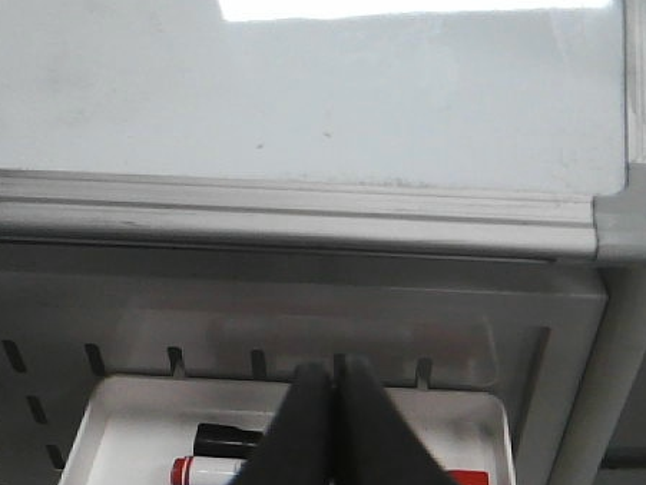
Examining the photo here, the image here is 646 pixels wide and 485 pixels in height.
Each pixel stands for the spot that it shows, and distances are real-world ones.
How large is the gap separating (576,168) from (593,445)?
0.583ft

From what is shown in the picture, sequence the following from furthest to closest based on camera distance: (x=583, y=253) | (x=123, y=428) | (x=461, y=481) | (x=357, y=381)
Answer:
(x=123, y=428) > (x=461, y=481) > (x=583, y=253) > (x=357, y=381)

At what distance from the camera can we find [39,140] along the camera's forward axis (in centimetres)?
23.3

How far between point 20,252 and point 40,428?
0.138 metres

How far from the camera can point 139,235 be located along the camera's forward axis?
0.229m

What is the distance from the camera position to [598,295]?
0.929ft

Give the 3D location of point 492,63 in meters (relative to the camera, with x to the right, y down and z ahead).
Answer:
(0.056, -0.059, 0.230)

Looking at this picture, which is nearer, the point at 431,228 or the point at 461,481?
the point at 431,228

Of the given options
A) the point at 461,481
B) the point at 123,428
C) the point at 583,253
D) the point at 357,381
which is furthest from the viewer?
the point at 123,428

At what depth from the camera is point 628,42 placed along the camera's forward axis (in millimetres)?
227

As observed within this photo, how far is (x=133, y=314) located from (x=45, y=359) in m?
0.066

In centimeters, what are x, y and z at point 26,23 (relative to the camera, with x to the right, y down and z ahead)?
(-9.9, -7.4, 23.8)

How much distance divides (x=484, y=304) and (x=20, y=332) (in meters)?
0.216

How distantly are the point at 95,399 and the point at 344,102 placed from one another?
0.674ft

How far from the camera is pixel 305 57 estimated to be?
23.4cm

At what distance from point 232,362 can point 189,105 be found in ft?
0.514

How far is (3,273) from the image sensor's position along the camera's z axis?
0.307m

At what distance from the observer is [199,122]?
0.761 feet

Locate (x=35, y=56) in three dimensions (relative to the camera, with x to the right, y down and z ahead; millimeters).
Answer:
(-96, -62, 237)

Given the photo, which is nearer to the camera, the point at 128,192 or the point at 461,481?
the point at 128,192

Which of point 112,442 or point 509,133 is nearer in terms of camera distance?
point 509,133

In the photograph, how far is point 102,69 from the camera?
0.235 metres

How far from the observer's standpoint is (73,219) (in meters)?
0.226
